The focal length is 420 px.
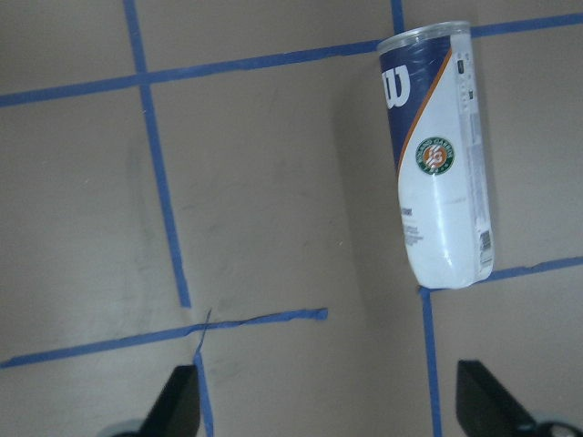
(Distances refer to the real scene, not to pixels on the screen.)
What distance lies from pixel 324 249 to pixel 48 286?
26.3 cm

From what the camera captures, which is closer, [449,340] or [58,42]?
[58,42]

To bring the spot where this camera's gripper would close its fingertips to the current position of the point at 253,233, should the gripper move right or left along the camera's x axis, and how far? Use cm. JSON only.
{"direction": "left", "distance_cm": 4.9}

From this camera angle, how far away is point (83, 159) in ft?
1.250

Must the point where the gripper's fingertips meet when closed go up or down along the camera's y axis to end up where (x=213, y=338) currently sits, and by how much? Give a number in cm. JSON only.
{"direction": "down", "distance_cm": 5.9}

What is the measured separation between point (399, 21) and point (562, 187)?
232 mm

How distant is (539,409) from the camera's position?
1.524 ft

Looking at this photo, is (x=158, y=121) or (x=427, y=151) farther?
(x=158, y=121)

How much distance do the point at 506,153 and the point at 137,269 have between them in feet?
1.227

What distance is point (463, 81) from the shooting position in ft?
1.076

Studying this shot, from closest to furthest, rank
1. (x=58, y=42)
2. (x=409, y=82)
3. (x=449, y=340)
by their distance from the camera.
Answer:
(x=409, y=82)
(x=58, y=42)
(x=449, y=340)

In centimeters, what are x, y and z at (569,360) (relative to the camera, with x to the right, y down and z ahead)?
(30.2, 15.2, 45.8)

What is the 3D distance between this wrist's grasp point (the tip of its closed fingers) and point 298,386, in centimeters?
29.7

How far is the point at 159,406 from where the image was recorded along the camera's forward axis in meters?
0.118

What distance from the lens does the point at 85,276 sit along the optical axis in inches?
15.67

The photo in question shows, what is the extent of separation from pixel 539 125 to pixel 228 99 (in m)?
0.301

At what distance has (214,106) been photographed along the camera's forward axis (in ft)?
1.256

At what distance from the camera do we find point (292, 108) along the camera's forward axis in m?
0.389

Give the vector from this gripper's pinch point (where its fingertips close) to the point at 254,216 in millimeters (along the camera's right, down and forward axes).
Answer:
(-48, -61, 242)

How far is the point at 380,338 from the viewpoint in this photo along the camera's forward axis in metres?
0.434

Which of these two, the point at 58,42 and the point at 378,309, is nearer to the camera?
the point at 58,42

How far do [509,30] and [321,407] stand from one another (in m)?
0.414

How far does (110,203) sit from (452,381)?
39.0 cm

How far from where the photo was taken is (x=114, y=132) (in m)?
0.379

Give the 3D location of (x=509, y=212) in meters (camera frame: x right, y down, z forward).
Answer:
(0.218, -0.008, 0.424)

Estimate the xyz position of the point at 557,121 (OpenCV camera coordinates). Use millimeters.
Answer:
(259, -97, 412)

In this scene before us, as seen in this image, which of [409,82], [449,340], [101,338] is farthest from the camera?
[449,340]
